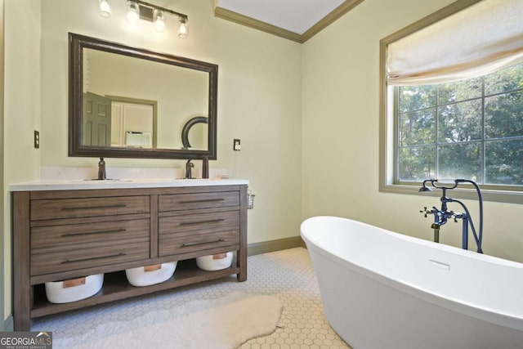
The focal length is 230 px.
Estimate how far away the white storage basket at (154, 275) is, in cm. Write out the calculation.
Edge pixels: (126, 277), (176, 268)
True size ≈ 36.2 cm
Apparent size = √((176 - 126)² + (277 - 268)²) = 51 px
Distance = focal length · true size / apparent size = 230 · 36.2 / 51 = 163.3 cm
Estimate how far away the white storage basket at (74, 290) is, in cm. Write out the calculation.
Edge pixels: (45, 293), (103, 284)
True size ≈ 36.2 cm
Apparent size = √((103 - 45)² + (293 - 284)²) = 59 px
Distance = focal length · true size / apparent size = 230 · 36.2 / 59 = 141.1 cm
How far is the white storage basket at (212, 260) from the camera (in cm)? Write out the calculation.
Edge pixels: (196, 264), (233, 258)
True size ≈ 30.8 cm
Apparent size = √((233 - 196)² + (264 - 258)²) = 37 px
Distance = focal length · true size / apparent size = 230 · 30.8 / 37 = 191.5 cm
